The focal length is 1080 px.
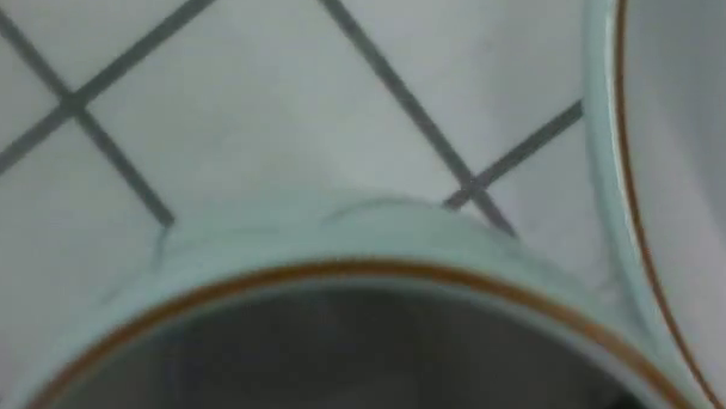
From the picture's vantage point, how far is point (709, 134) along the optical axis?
159mm

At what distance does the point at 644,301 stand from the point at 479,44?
0.044m

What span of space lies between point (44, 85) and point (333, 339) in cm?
5.7

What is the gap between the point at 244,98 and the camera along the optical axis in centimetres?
15.8

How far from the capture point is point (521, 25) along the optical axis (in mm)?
163

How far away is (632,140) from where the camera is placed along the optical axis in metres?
0.155

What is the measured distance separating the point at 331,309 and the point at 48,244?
4.4 centimetres

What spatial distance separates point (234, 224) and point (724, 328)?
0.073 meters

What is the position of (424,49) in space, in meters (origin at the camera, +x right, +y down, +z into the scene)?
(0.009, -0.023, 0.162)

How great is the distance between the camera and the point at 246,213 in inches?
6.33

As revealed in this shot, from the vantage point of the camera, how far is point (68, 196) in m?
0.156

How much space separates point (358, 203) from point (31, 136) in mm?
49

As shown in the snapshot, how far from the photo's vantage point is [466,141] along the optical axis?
6.50 inches

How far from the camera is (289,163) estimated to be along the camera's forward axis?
0.161 metres

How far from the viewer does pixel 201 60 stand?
156 millimetres

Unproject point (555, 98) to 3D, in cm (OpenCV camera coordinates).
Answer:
(2.8, -1.6, 16.6)

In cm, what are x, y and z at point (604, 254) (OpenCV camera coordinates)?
(3.7, 0.8, 17.1)
